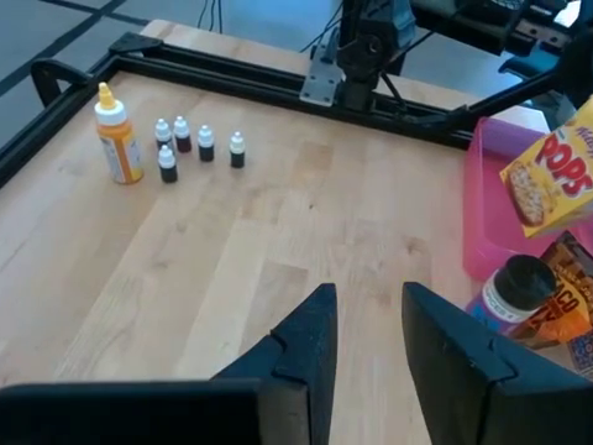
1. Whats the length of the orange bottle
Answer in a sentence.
The true length of the orange bottle, not its pixel size, is 11.2 centimeters.
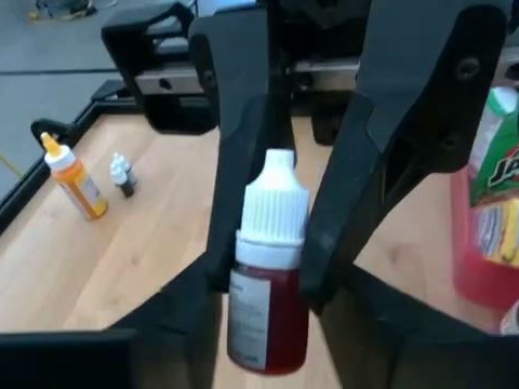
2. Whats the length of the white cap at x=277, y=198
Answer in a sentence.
The true length of the white cap at x=277, y=198, not its pixel size, is 2.6 centimeters.
